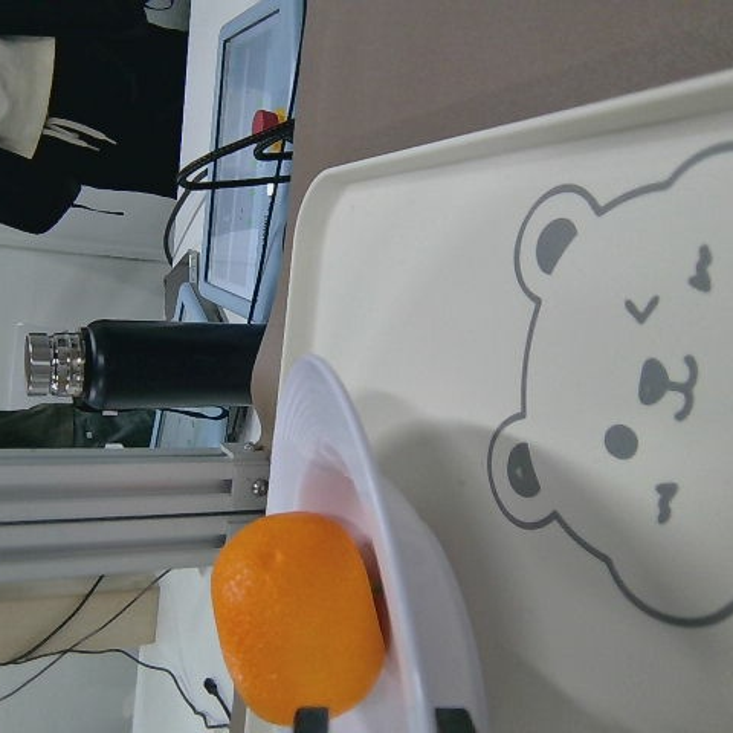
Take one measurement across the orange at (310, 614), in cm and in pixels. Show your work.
Real size ≈ 4.8 cm
Endpoints: (219, 634), (376, 600)
Apparent size = sqrt((376 - 219)^2 + (634 - 600)^2) = 161 px
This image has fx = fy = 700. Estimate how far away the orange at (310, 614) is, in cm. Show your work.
Depth = focal length * real size / apparent size = 700 * 4.8 / 161 = 20.9 cm
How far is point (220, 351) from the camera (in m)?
0.584
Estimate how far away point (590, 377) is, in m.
0.197
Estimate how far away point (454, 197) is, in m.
0.258
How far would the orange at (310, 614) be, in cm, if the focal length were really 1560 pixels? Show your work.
Depth = focal length * real size / apparent size = 1560 * 4.8 / 161 = 46.5 cm
